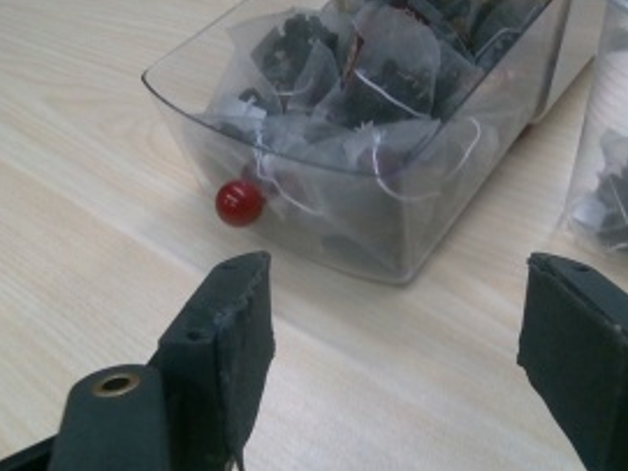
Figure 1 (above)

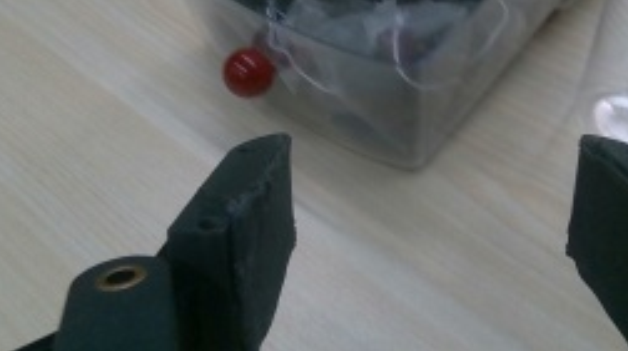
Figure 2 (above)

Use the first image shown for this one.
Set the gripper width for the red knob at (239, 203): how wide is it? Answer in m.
0.018 m
